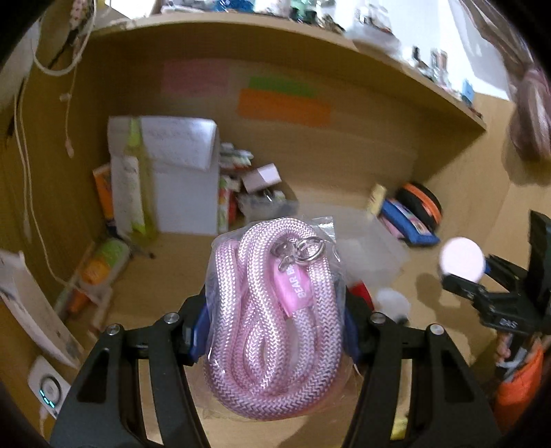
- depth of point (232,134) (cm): 42.3
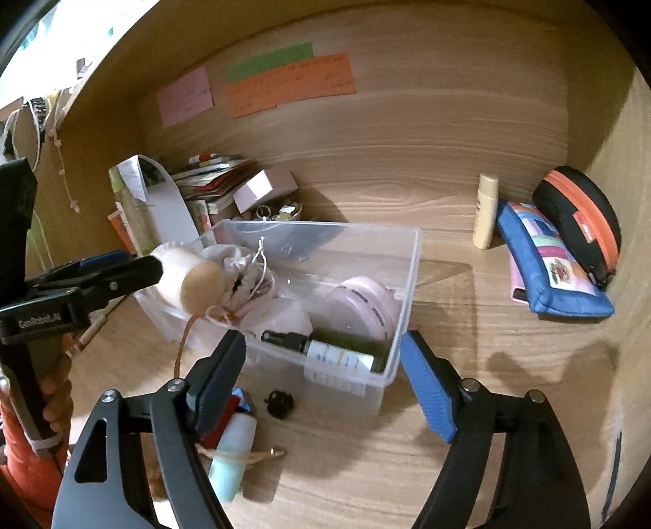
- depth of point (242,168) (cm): 36.2
